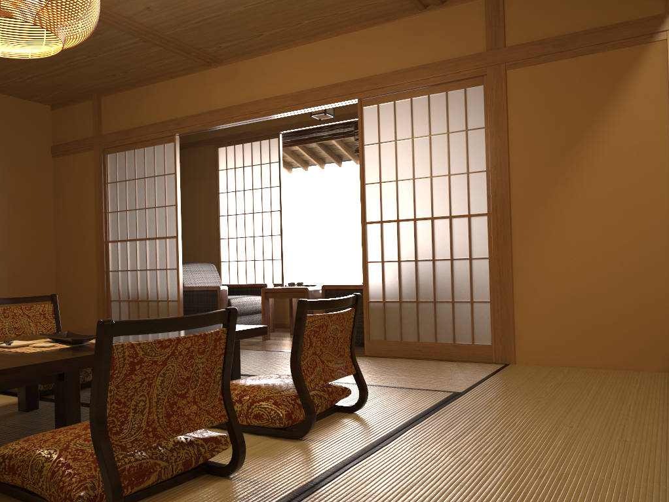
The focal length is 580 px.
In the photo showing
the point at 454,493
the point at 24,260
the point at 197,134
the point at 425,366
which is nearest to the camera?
the point at 454,493

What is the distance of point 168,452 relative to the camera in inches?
69.0

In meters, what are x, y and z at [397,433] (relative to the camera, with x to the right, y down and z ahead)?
(0.25, 0.72, 2.29)

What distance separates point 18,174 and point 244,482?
17.3 feet

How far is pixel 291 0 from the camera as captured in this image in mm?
4008

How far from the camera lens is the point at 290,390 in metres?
2.45

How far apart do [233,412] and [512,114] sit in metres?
2.86

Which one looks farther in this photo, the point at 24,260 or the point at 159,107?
the point at 24,260

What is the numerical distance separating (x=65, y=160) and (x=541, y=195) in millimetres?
4854

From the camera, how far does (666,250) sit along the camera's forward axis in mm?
3383

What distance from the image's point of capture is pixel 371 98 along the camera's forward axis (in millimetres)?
4388

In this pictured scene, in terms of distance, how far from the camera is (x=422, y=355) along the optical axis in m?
4.14

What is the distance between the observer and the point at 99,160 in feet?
19.3

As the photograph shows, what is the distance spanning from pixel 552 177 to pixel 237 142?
4.40m

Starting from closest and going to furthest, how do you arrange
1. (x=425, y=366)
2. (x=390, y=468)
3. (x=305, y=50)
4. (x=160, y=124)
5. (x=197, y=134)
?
(x=390, y=468) < (x=425, y=366) < (x=305, y=50) < (x=160, y=124) < (x=197, y=134)

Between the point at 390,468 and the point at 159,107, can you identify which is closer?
the point at 390,468

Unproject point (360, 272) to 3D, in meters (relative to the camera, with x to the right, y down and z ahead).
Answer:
(0.58, 0.48, 13.14)

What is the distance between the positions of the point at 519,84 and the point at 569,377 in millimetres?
1889

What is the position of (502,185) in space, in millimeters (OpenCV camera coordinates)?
(1113, -435, 3850)

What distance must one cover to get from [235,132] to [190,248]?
5.26 feet

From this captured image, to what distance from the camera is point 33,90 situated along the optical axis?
18.8 feet

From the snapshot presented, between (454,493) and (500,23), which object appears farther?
(500,23)

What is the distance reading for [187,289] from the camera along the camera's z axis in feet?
18.8
